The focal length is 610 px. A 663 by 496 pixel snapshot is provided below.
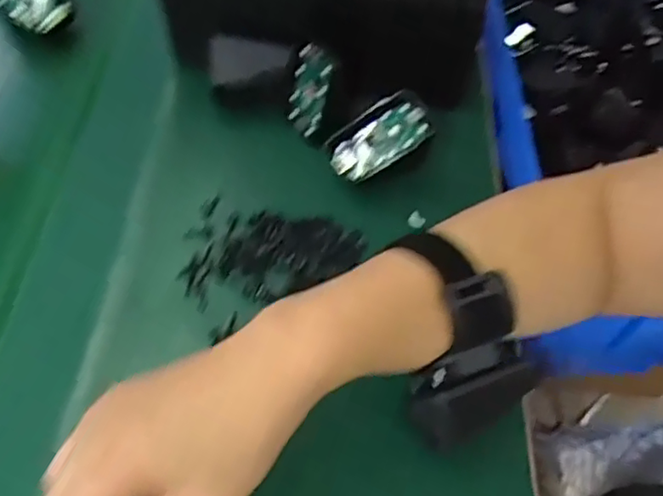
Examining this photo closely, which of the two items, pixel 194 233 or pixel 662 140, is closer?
pixel 194 233

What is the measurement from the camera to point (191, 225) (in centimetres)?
39.8

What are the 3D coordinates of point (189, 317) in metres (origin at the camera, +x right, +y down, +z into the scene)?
(-0.084, 0.041, 0.361)

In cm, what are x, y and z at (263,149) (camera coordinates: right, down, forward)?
(-4.8, -6.9, 42.6)

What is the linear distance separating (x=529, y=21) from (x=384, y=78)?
301mm

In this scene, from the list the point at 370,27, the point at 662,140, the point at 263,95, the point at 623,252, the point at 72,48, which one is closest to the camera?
the point at 623,252

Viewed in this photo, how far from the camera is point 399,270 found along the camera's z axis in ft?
0.894

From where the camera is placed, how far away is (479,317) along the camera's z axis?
0.277 meters

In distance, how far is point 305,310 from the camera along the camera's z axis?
254 millimetres

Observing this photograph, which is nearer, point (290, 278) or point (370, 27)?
point (290, 278)

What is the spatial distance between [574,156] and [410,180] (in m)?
0.302

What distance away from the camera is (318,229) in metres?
0.396

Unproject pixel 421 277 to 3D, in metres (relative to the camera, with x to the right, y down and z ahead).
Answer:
(0.040, 0.013, 0.272)

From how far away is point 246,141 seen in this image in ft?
1.403

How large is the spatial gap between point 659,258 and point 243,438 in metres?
0.209

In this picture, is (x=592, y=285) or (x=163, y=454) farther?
(x=592, y=285)

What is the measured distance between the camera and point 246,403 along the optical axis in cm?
23.0

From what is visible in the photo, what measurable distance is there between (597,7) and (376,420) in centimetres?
60.5

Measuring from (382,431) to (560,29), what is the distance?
56.2cm

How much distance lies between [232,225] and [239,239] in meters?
0.011

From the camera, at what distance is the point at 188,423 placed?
22.3cm

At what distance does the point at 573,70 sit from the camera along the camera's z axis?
683mm

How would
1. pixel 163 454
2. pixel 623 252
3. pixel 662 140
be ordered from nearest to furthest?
pixel 163 454 < pixel 623 252 < pixel 662 140
